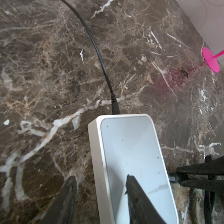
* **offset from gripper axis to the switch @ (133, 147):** right 3 centimetres, up 1 centimetre
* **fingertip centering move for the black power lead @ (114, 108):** right 2 centimetres, up 3 centimetres
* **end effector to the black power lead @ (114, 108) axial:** 7 centimetres
